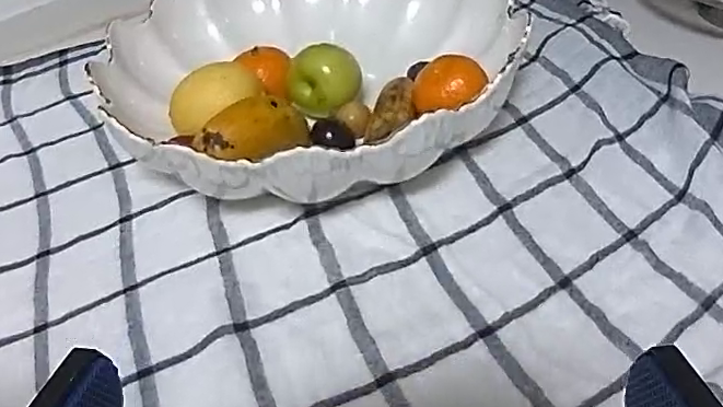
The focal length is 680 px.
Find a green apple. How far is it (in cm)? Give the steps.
Pixel: (323, 74)
Endpoints: (288, 79), (361, 79)
Apparent size = 361 - 288 = 73 px
Real size ≈ 4.7 cm
Distance = focal length · real size / apparent size = 680 · 4.7 / 73 = 43.8 cm
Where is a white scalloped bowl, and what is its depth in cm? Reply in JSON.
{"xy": [396, 14], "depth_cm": 52.3}
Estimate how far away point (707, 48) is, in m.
0.522
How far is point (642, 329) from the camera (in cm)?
29.9
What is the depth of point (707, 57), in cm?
51.2
